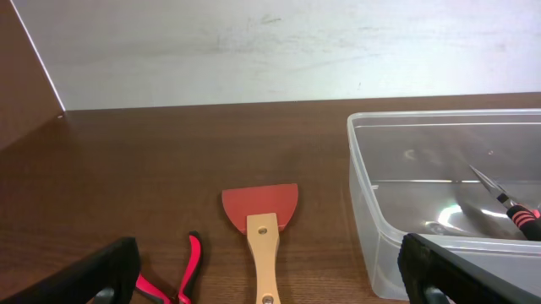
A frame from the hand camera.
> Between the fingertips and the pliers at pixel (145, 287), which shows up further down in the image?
the pliers at pixel (145, 287)
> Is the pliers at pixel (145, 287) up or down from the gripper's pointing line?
down
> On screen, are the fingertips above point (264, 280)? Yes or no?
yes
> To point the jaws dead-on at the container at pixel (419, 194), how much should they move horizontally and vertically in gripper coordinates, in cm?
right by 18.8, then down by 12.7
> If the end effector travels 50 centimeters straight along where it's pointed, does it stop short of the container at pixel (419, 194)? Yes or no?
no
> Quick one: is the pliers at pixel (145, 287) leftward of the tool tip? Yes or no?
yes
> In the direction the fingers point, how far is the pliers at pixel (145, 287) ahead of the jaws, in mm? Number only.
101
